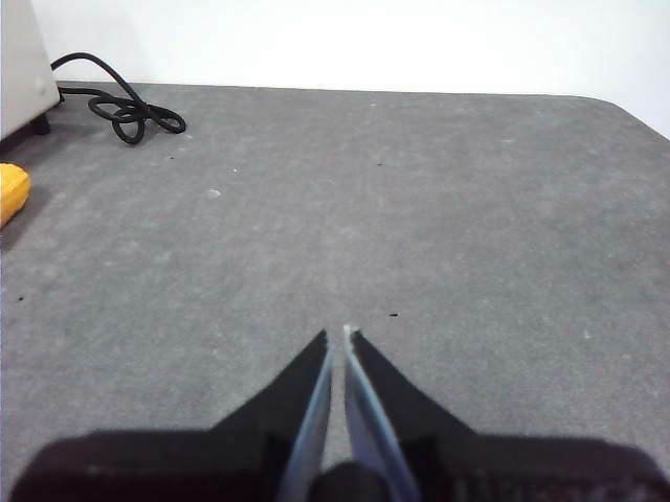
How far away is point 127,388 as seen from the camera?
0.843 feet

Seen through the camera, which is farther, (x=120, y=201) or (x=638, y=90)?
(x=638, y=90)

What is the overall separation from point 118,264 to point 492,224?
303mm

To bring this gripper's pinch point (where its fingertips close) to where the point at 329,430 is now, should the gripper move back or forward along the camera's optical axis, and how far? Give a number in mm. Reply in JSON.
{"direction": "forward", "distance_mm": 105}

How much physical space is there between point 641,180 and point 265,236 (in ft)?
1.299

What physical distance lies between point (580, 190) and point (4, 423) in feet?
1.607

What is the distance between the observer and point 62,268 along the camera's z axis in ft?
1.121

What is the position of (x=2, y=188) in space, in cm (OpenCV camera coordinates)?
(-26.9, -4.8, 37.3)

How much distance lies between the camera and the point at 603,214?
0.432 m

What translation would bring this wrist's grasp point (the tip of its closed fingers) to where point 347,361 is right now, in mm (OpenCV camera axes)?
(1, 1, -19)

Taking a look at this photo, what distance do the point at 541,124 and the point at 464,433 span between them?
25.01 inches

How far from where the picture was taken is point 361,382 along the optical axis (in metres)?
0.097

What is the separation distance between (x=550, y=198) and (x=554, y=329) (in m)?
0.192

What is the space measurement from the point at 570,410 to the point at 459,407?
0.195 ft

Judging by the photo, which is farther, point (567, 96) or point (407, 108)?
point (567, 96)

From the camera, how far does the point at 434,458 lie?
55mm

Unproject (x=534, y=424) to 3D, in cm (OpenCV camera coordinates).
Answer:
(9.9, 9.1, 24.6)

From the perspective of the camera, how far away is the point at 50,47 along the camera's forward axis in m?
0.715

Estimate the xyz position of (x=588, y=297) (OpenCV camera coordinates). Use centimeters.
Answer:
(17.2, 3.4, 33.2)

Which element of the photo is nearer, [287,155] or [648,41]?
[287,155]

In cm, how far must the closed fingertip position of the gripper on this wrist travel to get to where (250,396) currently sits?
14.2

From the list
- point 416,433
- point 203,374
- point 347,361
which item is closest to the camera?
point 416,433

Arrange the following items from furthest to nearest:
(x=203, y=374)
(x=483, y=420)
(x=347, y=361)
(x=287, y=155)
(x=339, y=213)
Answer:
(x=287, y=155) → (x=339, y=213) → (x=203, y=374) → (x=483, y=420) → (x=347, y=361)

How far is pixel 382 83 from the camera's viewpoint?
2.443 feet

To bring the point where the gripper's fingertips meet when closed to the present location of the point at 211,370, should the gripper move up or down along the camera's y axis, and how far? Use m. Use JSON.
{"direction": "down", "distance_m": 0.043}

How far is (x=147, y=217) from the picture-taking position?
0.405 m

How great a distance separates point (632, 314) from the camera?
319 millimetres
